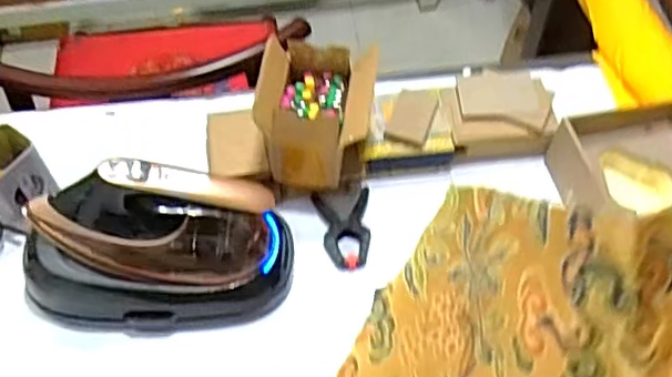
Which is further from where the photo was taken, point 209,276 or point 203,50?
point 203,50

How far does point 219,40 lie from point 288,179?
69.7cm

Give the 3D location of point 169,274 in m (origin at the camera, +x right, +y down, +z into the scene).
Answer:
(-0.180, 0.093, 0.748)

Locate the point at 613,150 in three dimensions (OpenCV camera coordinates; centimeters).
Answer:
(35.6, -4.9, 88.9)

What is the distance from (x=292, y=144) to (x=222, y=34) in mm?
739

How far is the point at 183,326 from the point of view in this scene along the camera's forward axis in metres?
0.784

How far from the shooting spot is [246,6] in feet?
7.157

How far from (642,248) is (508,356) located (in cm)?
3.9

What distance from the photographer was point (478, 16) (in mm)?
2152

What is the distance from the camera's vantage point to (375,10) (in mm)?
2164

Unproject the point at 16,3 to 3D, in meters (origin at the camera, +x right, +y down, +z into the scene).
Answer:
(-0.861, -0.497, 1.865)

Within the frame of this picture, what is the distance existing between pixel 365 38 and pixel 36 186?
1502mm

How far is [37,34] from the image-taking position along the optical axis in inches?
81.81

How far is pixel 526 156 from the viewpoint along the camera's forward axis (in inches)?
35.67

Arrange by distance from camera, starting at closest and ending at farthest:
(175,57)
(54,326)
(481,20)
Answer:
1. (54,326)
2. (175,57)
3. (481,20)

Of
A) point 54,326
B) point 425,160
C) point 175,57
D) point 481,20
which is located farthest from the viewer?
point 481,20

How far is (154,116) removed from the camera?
0.965 m

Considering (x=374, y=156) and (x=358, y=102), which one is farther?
(x=374, y=156)

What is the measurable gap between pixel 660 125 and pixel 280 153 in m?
0.486

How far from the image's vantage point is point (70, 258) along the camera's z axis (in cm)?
72.6

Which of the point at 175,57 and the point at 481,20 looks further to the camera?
the point at 481,20

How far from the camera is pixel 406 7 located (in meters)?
2.161

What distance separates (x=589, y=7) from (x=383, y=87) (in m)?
0.379
